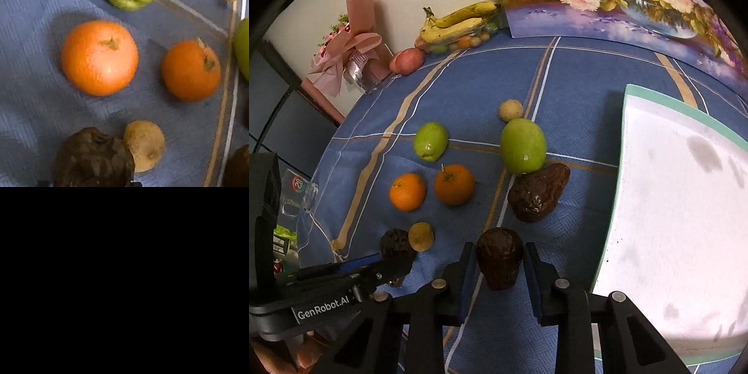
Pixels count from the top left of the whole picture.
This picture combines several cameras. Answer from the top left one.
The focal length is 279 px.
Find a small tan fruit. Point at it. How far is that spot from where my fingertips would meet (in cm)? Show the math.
Where the fingertips would meet: pixel (84, 186), depth ≈ 13.1 cm
Small tan fruit: pixel (144, 146), depth ≈ 14.8 cm
Ahead = object depth - fingertip depth = 14.8 - 13.1 = 1.7 cm
Right of the fingertips ≈ 3.2 cm
Down from the fingertips ≈ -1.7 cm
Total distance = √(ahead² + right² + down²) = √(1.7² + 3.2² + (-1.7)²) = 4.0 cm
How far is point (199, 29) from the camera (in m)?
0.189
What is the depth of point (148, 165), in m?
0.150
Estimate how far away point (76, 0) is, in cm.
17.0
